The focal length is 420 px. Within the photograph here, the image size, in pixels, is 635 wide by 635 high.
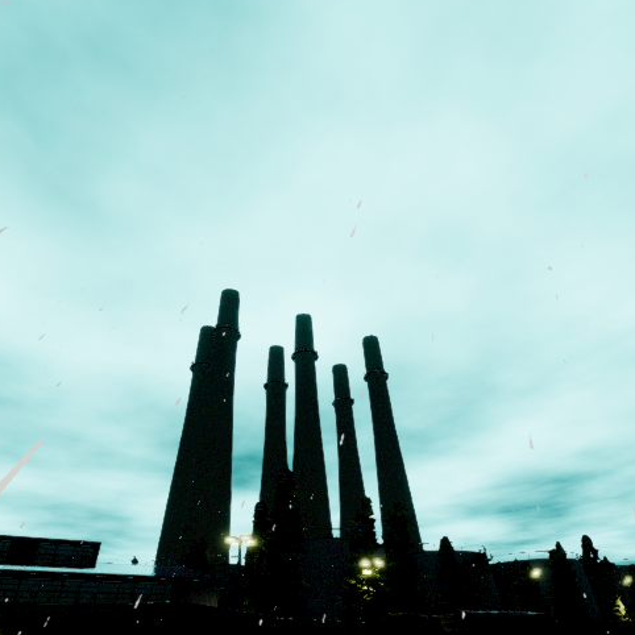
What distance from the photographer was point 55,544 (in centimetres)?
3288

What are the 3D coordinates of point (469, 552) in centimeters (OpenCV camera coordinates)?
(2166, 3378, 6127)

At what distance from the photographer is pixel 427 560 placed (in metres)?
59.9

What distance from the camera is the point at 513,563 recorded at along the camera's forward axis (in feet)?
231

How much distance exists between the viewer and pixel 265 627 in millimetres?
24993

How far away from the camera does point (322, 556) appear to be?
4885 centimetres

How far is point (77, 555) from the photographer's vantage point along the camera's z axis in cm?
3322

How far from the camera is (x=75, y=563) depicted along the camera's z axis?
32902 millimetres

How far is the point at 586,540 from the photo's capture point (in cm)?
8037

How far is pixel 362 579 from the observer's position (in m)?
43.4

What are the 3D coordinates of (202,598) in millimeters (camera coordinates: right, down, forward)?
(-9384, 22620, 33384)

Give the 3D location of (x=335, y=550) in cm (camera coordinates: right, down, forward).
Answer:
(193, 2734, 4951)
